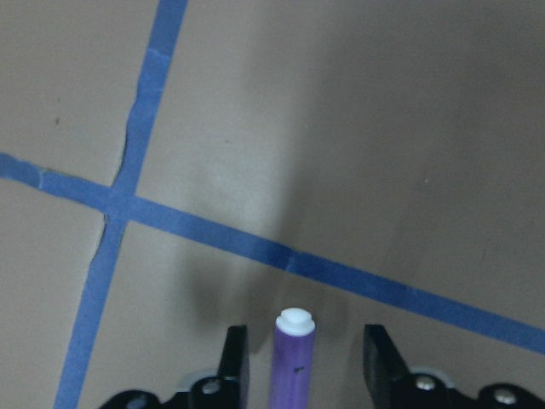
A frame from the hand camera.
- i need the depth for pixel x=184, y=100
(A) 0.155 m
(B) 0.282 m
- A
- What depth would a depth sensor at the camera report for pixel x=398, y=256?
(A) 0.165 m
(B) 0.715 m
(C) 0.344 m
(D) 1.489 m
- A
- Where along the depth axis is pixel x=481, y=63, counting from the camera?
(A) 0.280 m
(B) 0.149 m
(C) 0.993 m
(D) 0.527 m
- B
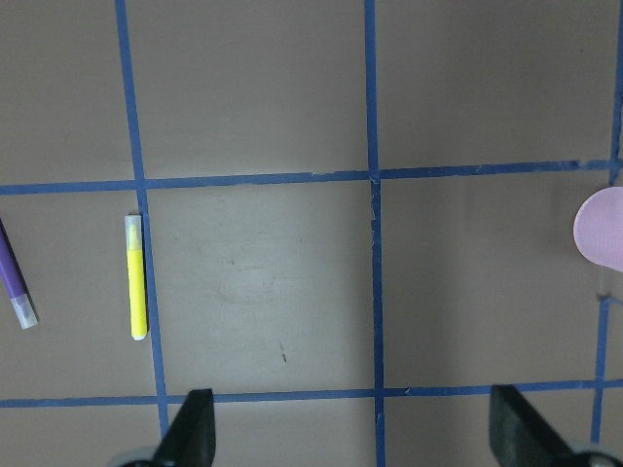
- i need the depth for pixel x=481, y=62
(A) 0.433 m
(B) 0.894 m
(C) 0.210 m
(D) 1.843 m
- A
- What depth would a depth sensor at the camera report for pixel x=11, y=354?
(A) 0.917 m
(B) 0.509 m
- B
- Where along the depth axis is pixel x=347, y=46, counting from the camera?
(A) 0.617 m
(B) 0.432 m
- B
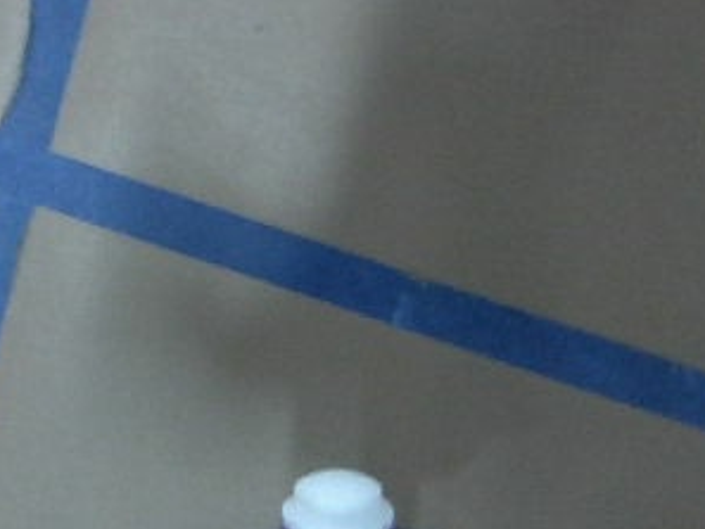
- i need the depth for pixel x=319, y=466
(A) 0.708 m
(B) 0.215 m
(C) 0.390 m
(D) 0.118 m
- B
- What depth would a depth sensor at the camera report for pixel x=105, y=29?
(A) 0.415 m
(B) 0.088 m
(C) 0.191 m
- C
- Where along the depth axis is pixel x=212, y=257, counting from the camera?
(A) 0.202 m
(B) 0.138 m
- A
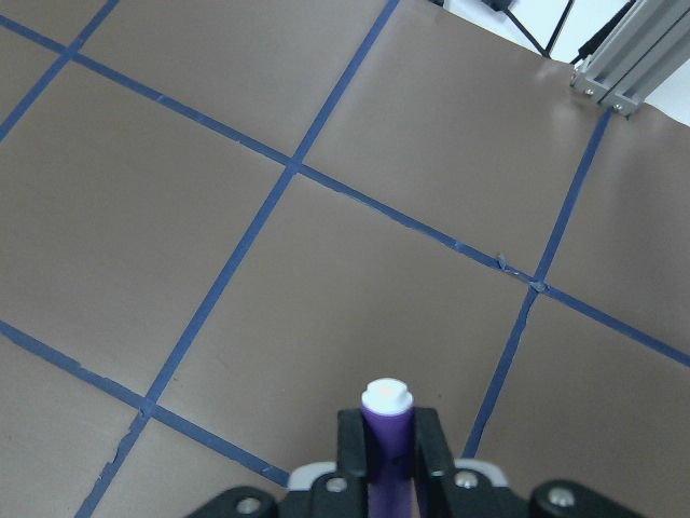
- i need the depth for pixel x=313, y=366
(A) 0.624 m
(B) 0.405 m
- B
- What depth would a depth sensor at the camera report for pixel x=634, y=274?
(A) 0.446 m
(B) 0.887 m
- A
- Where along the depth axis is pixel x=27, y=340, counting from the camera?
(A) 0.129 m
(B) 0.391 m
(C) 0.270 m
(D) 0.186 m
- B
